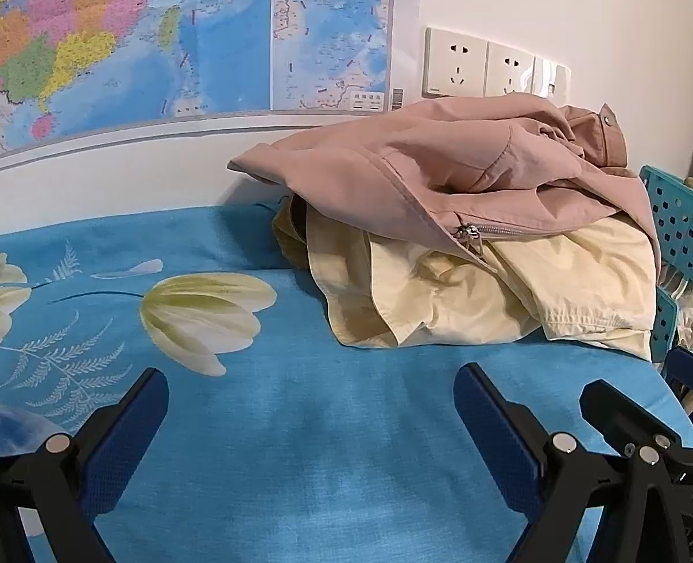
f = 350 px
Q1. Which is nearer to us in this shot, the point at <324, 254> or the point at <471, 94>?
A1. The point at <324, 254>

Q2. From this vantage point, how far off is the point at <201, 440>?
A2. 0.19 m

Q3. I need the actual distance from the point at <201, 440> to the point at <332, 152>, not the on-screen one.
A3. 0.20 m

Q4. What is the true 3D distance from the point at <324, 254> to the point at <519, 201>?
A4. 0.16 m

